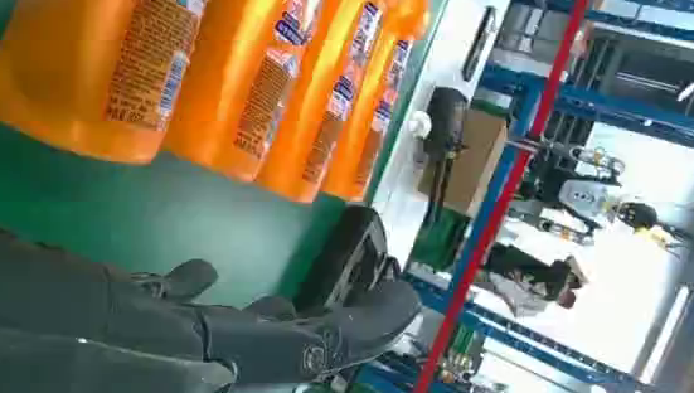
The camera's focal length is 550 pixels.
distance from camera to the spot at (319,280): 0.76 meters
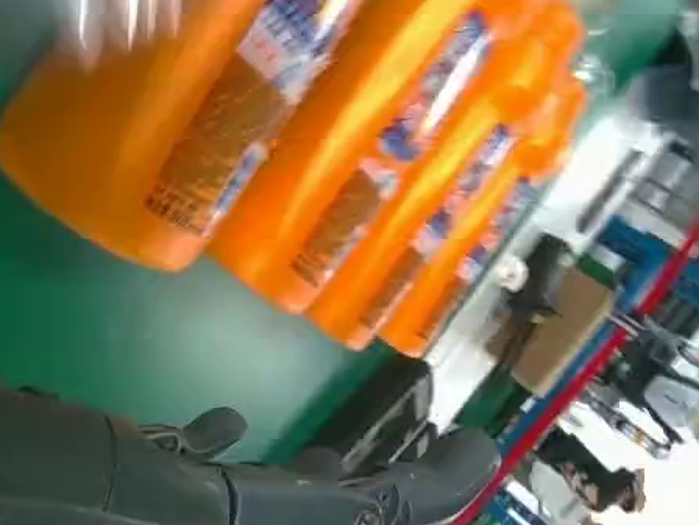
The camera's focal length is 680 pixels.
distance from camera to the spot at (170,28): 0.20 meters
